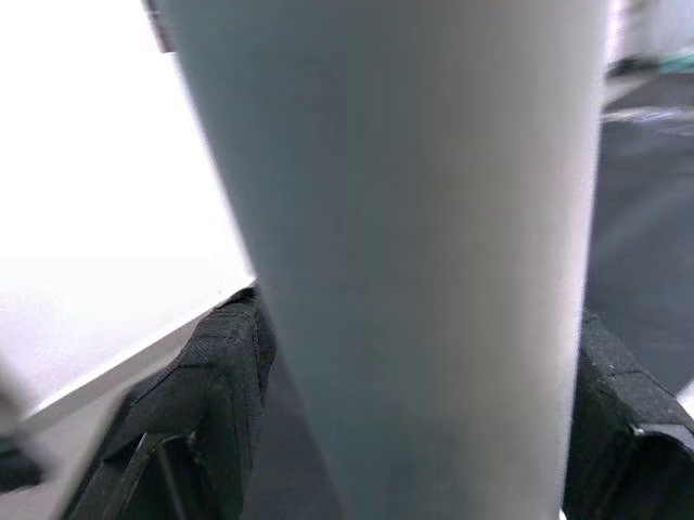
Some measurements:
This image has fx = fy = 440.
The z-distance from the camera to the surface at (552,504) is 68 millimetres.
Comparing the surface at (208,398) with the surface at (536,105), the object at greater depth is the surface at (208,398).
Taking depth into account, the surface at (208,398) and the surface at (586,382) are 55 millimetres apart.
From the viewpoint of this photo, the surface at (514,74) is 39 millimetres away.
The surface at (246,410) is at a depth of 73 millimetres.
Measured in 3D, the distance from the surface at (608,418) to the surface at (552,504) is 17 millimetres.
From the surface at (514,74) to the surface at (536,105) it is 4 millimetres.
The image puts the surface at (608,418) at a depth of 63 millimetres.
